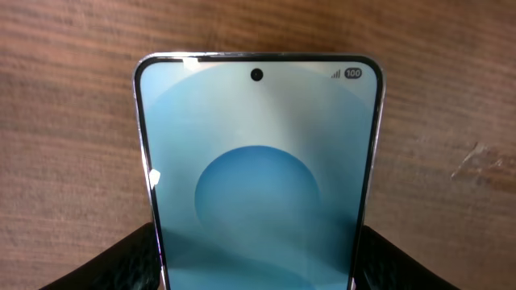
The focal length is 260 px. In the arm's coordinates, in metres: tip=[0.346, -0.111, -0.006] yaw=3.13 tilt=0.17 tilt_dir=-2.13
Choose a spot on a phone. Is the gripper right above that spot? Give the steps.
Phone: pixel (258, 177)
Going straight down, the gripper lands at: (255, 238)
Error right in the image: about 0.001 m
Error up in the image: about 0.028 m
Image right, in the arm's axes = (cos(yaw), sin(yaw)) = (cos(3.13), sin(3.13)) = (-1.000, 0.012)
Image up, in the arm's axes = (-sin(yaw), cos(yaw)) = (-0.012, -1.000)
Move = error right * image right + error up * image up = 0.001 * (-1.000, 0.012) + 0.028 * (-0.012, -1.000) = (-0.001, -0.028) m
Target = tip + move = (0.346, -0.111) + (-0.001, -0.028) = (0.345, -0.139) m
Length of the move = sqrt((-0.001)^2 + (-0.028)^2) = 0.028 m
Lined up (within 0.02 m)? 0.028 >= 0.02, so no
